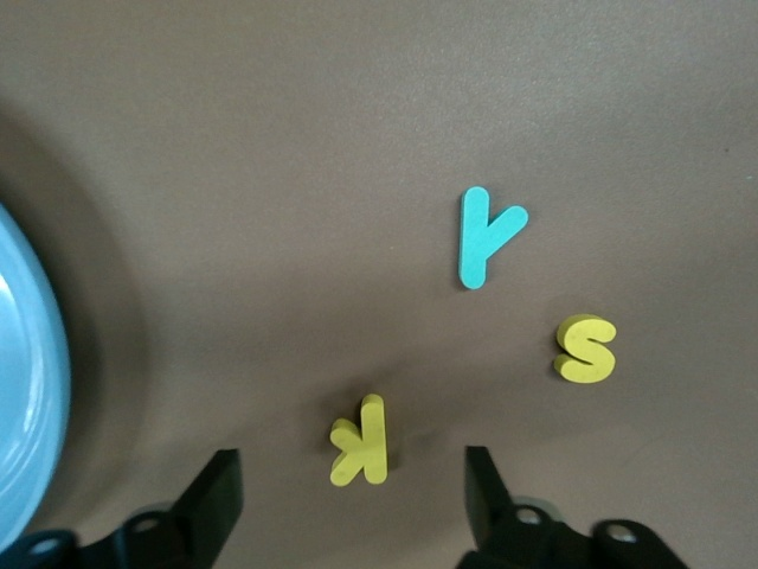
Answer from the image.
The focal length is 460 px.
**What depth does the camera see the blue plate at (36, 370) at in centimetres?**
16.3 cm

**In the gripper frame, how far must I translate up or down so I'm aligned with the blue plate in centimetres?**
3.3 cm up

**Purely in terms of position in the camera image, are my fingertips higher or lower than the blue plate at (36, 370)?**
Lower

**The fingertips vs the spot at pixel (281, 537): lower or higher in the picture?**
Higher

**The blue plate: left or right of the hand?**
Left

